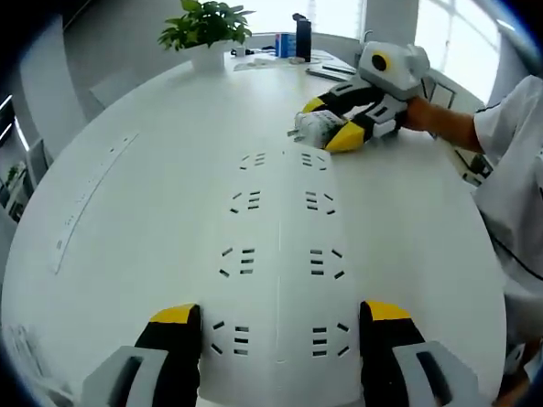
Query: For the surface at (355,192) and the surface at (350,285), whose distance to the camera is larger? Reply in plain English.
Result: The farther one is the surface at (355,192).
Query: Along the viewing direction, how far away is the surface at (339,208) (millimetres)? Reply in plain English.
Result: Approximately 135 mm.
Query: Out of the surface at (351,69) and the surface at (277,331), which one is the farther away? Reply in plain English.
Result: That's the surface at (351,69).
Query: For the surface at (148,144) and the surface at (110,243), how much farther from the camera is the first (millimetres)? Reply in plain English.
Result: Depth difference is 111 mm.
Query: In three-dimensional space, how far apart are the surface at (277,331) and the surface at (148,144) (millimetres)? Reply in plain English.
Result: It comes to 315 mm.
